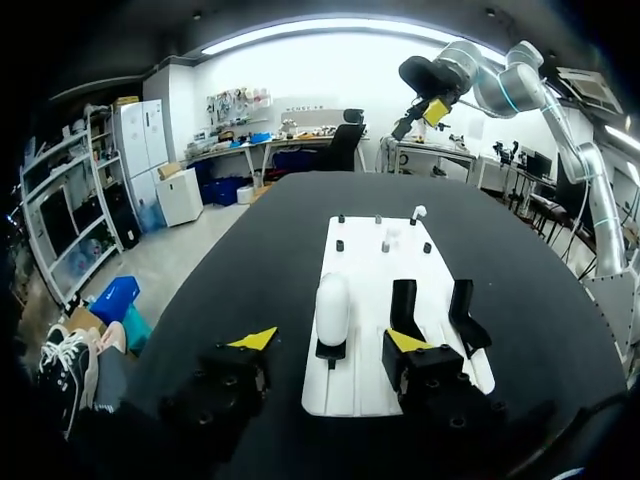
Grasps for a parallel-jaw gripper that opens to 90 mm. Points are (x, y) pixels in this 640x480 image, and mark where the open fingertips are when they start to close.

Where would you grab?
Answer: [[303, 322], [362, 324]]

